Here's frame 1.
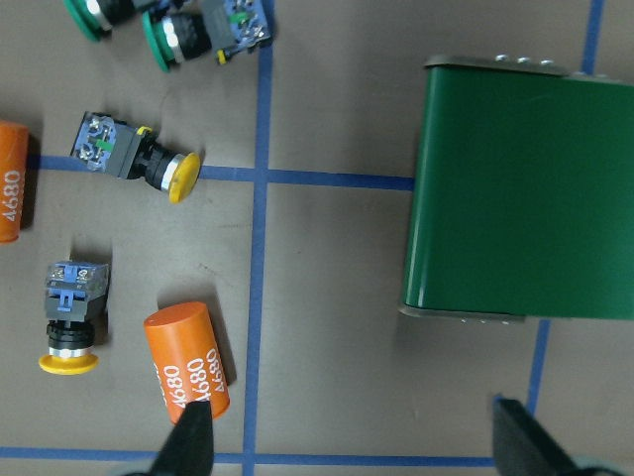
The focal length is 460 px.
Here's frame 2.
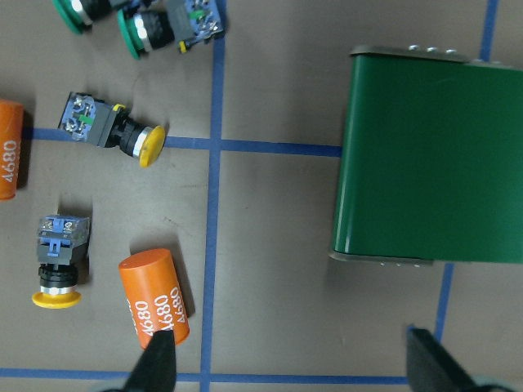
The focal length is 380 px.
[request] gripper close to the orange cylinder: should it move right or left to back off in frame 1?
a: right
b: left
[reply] a
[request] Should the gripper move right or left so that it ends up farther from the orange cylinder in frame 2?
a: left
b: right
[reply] b
